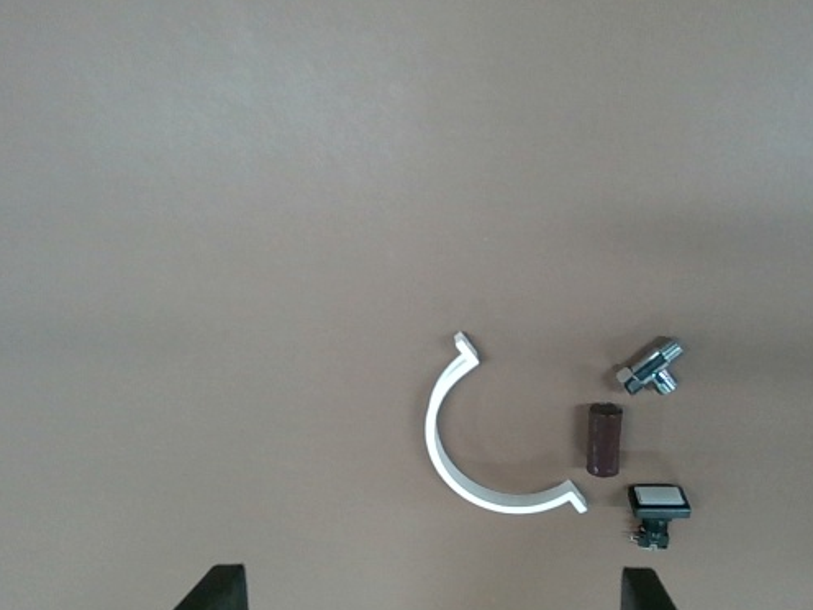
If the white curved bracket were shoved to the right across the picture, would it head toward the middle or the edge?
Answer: the edge
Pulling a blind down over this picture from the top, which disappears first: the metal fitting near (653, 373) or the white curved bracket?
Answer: the metal fitting
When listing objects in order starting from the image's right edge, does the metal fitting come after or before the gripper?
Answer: before
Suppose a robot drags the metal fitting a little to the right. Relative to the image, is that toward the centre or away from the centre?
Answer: away from the centre
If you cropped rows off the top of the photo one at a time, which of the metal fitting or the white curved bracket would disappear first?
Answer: the metal fitting
